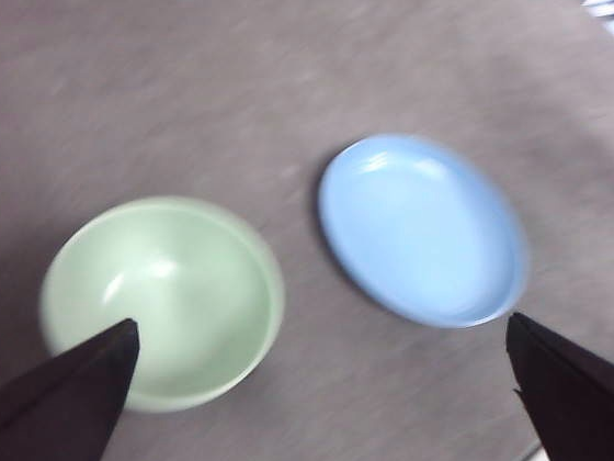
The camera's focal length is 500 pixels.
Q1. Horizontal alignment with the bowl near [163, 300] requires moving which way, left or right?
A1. Left.

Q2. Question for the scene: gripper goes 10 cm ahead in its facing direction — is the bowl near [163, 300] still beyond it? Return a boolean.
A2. True

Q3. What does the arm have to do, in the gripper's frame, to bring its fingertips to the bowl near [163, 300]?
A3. Left: 11.5 cm, then down: 11.2 cm, then forward: 20.4 cm.

